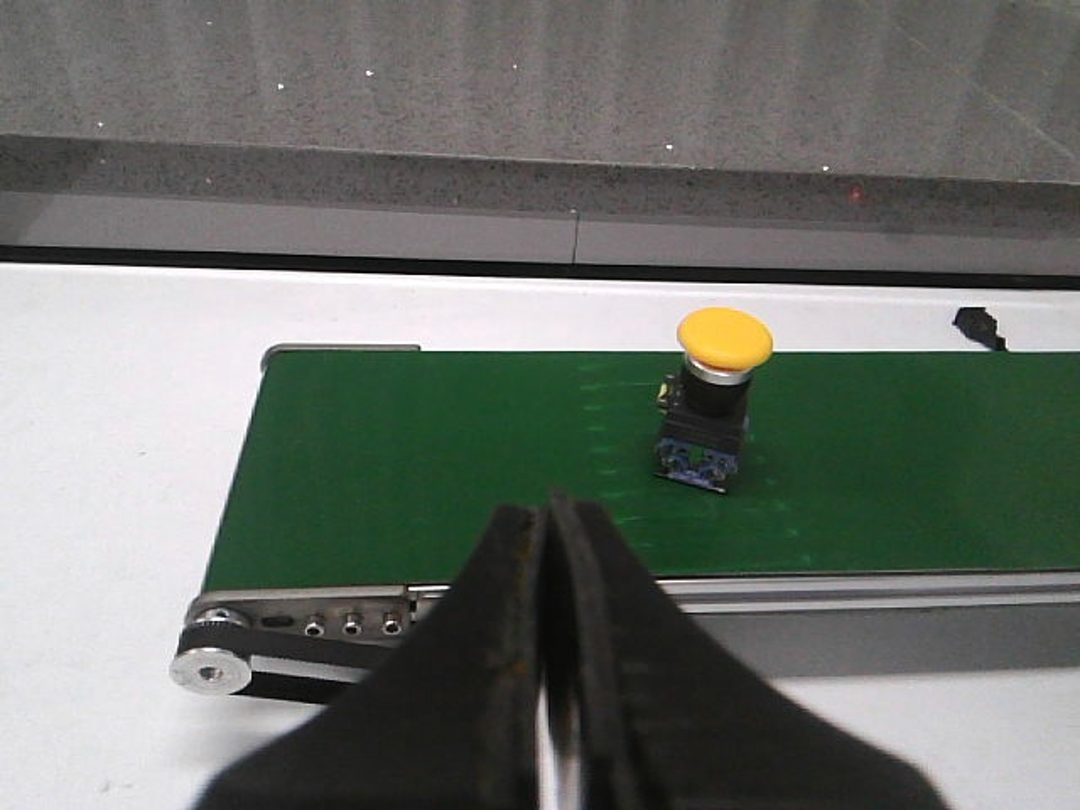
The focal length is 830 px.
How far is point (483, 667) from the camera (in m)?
0.075
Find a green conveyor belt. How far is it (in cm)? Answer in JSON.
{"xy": [890, 463], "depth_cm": 38.8}
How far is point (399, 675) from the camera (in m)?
0.073
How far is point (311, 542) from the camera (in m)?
0.328
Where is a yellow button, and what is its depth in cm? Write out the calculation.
Location: (726, 338)
Edge pixels: (679, 329), (772, 348)
Apparent size = √((772 − 679)² + (348 − 329)²) = 95 px
Real size ≈ 3.7 cm
Depth = focal length × real size / apparent size = 830 × 3.7 / 95 = 32.3 cm
